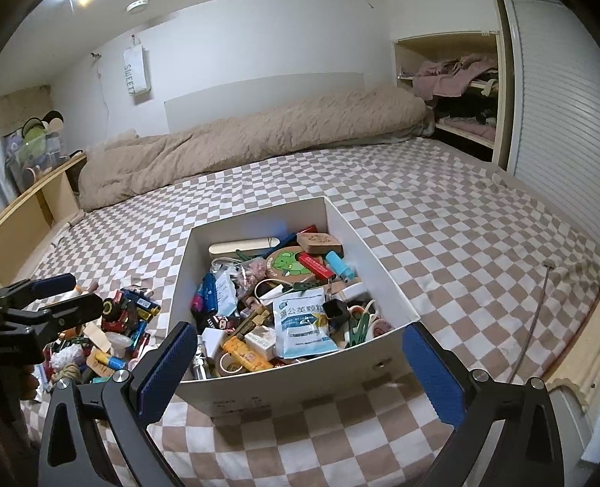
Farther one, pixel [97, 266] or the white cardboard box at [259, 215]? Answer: Pixel [97, 266]
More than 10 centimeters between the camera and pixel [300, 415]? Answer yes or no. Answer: Yes
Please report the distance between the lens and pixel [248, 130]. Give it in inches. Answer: 39.5 inches
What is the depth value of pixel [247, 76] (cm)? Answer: 107.5 centimeters
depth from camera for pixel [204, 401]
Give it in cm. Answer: 20.5 centimeters
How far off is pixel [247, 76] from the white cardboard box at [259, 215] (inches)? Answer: 42.9 inches
